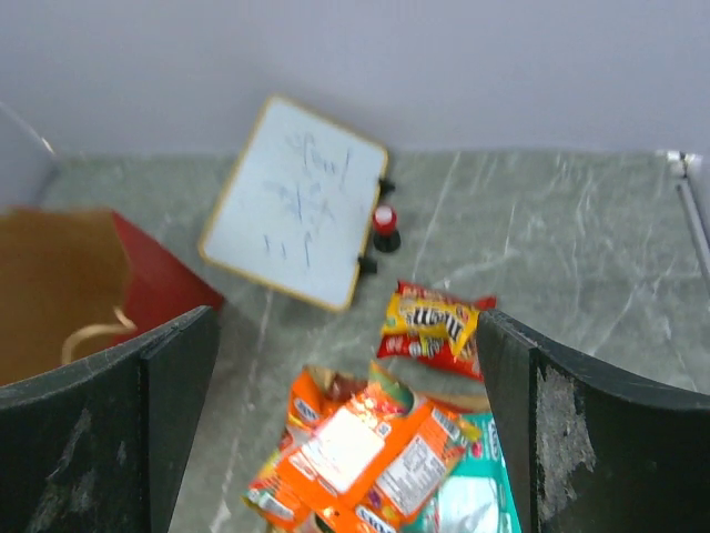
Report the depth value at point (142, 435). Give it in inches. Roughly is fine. About 4 inches.
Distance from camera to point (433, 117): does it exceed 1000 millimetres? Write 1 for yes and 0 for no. 0
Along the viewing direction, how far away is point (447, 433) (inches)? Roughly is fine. 17 inches or so.
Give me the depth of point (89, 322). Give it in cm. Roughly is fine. Maybe 60 centimetres.
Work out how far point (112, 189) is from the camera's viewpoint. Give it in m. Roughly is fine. 0.81 metres from the camera.
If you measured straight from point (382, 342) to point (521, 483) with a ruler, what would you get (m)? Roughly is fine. 0.47 metres
